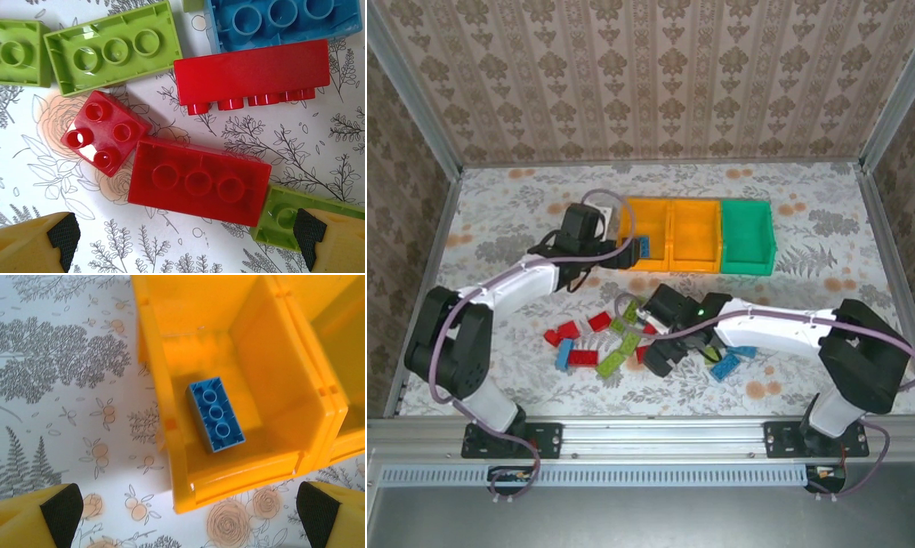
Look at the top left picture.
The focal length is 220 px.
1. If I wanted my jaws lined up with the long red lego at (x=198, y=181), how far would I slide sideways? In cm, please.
0.6 to the right
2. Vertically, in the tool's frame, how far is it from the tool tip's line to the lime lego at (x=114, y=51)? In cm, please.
6.3 up
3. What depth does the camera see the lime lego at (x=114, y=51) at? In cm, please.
11.5
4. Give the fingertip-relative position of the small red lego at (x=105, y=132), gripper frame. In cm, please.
3.9 to the left; 2.8 up; 3.0 forward
